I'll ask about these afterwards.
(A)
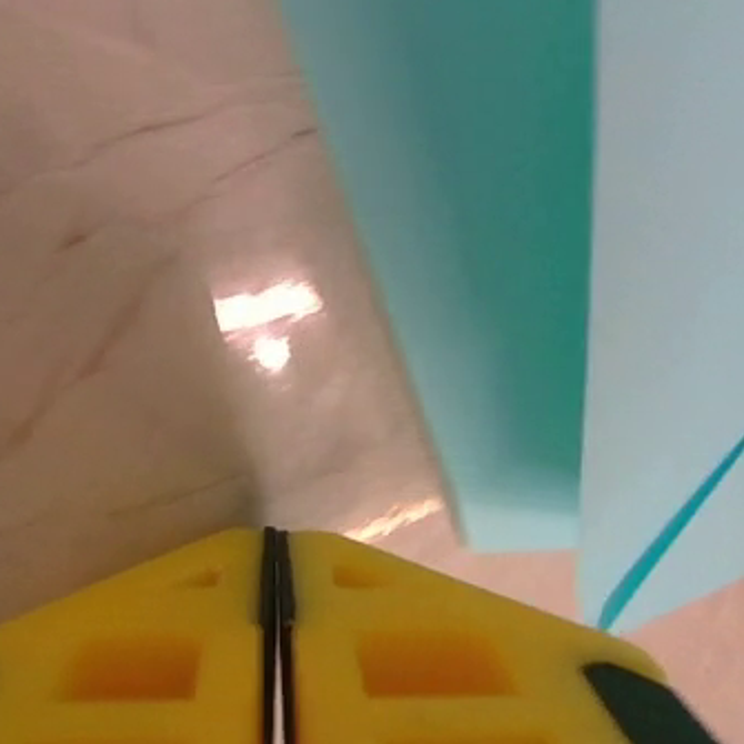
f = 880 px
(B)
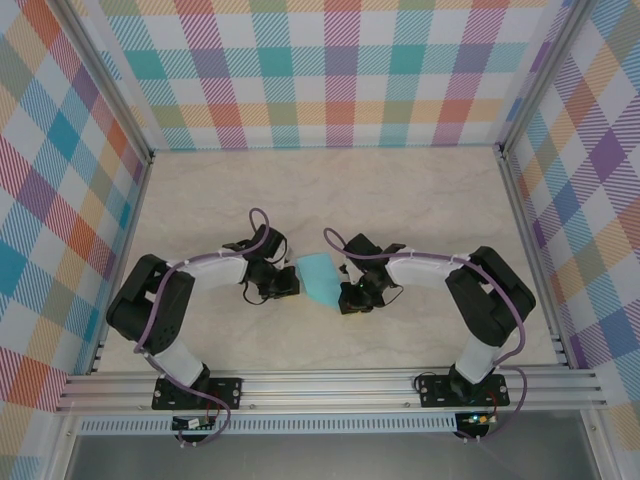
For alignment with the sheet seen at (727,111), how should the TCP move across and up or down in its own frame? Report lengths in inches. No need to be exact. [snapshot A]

2 in to the right, 2 in up

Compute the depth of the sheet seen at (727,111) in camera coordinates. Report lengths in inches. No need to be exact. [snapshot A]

4 in

